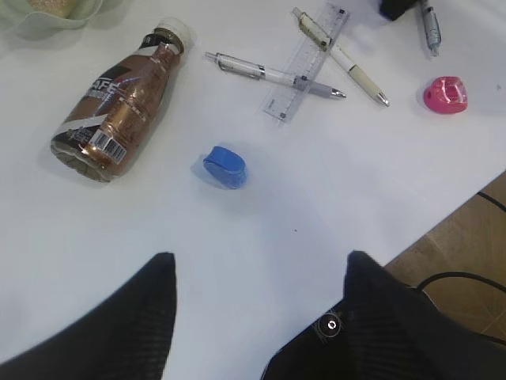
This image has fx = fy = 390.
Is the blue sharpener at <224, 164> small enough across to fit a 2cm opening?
no
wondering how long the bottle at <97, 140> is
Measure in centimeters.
approximately 16.8cm
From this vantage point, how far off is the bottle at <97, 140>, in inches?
approximately 11.8in
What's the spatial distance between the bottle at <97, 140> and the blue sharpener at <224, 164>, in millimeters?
approximately 100mm
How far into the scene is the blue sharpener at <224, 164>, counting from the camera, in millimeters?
approximately 327mm
